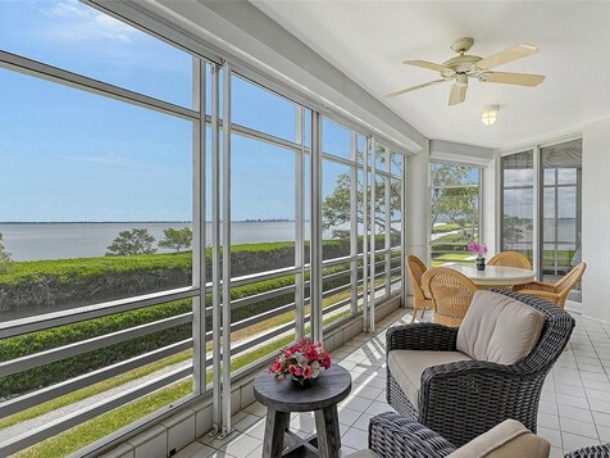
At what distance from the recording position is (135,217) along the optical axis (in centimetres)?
230

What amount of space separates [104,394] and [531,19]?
3505 mm

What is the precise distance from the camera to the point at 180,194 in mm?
2437

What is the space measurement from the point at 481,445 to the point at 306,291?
9.38 feet

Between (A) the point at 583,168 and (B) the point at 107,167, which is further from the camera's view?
(A) the point at 583,168

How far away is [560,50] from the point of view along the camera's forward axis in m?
2.85

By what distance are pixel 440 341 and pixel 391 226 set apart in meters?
3.28

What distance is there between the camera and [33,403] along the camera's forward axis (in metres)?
1.80

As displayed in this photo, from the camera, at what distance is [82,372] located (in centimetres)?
203

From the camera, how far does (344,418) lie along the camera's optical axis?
2.47 m

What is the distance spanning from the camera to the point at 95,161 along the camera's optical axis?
84.8 inches

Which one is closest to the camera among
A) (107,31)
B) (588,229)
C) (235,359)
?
(107,31)

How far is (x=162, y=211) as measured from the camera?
94.9 inches

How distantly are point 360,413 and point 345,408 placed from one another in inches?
4.6

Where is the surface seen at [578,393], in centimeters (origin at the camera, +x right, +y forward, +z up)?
(206, 276, -123)

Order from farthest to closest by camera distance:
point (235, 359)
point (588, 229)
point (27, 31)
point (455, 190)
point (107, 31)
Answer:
point (455, 190)
point (588, 229)
point (235, 359)
point (107, 31)
point (27, 31)

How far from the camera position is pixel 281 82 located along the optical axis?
299cm

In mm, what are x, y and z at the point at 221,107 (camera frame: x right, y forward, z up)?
(-550, 2523, 804)

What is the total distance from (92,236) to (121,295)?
13.9 inches

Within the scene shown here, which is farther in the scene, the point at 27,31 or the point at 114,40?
the point at 114,40

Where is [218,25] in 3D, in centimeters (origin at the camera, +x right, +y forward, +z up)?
(-49, 217, 116)

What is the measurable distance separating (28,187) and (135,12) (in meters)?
1.02

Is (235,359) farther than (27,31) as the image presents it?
Yes
